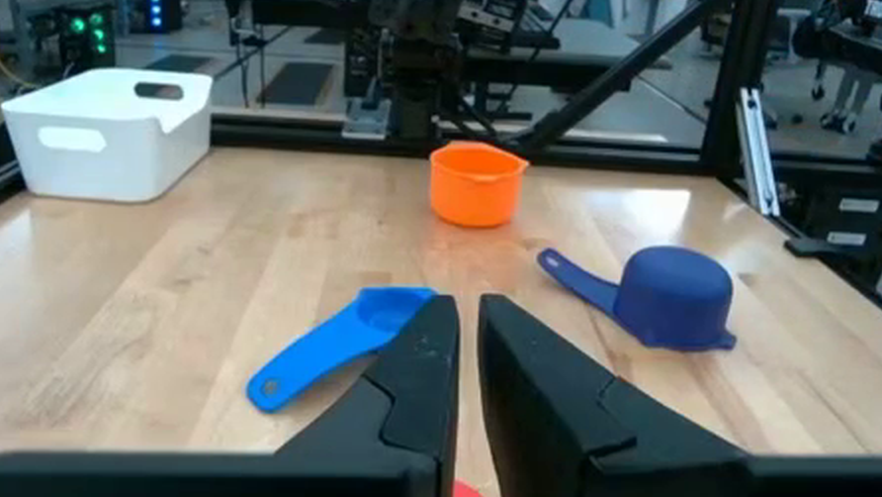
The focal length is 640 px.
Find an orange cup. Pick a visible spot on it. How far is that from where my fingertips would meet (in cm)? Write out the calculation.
Where the fingertips would meet: at (464, 333), depth ≈ 11.0 cm
Orange cup: at (463, 202), depth ≈ 56.9 cm
Forward = object depth - fingertip depth = 56.9 - 11.0 = 45.9 cm
Right of the fingertips ≈ 4.2 cm
Down from the fingertips ≈ -3.5 cm
Straight-line distance = √(forward² + right² + down²) = √(45.9² + 4.2² + (-3.5)²) = 46.2 cm
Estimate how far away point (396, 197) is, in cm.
63.8
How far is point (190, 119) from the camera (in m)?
0.646
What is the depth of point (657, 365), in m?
0.400
